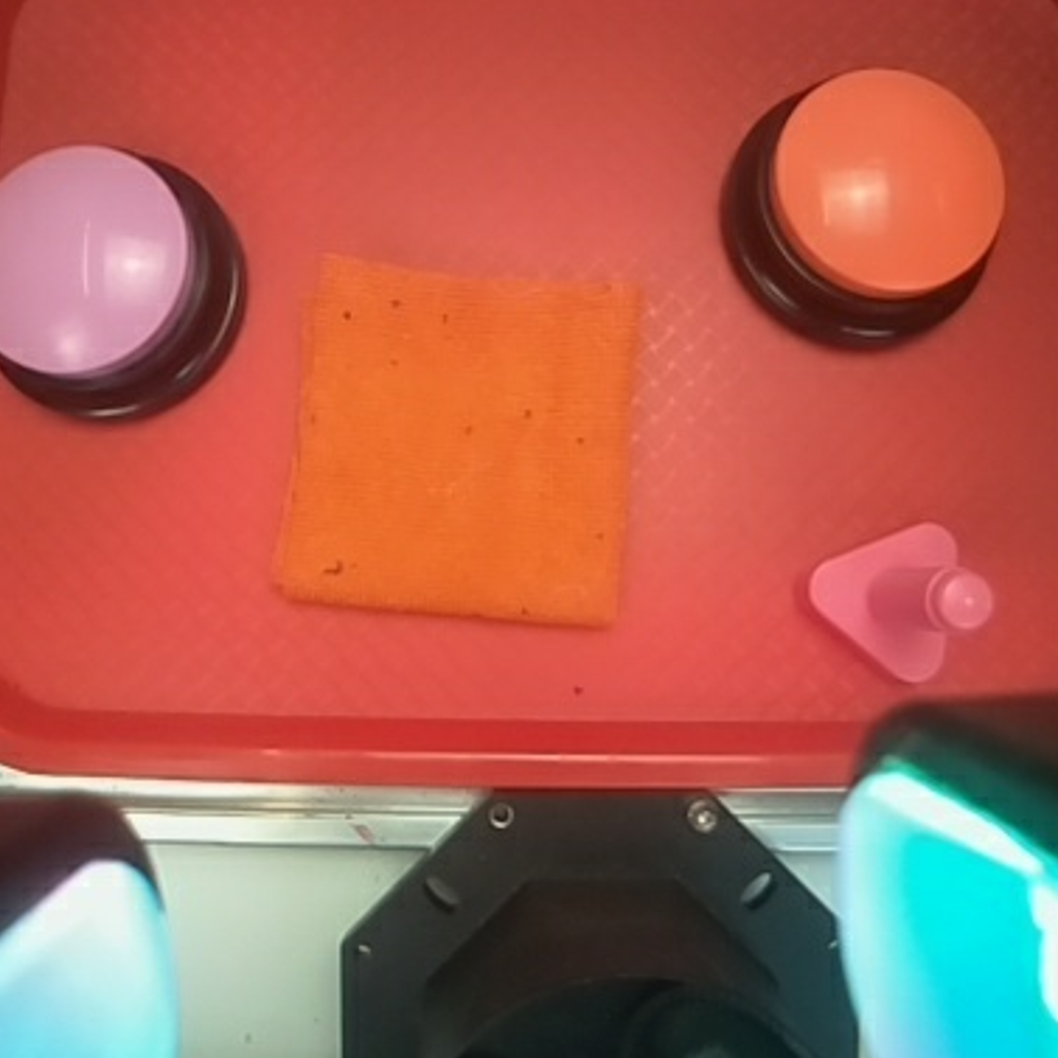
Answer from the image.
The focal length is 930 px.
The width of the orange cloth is 10.1 cm.
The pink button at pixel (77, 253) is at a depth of 26.6 cm.
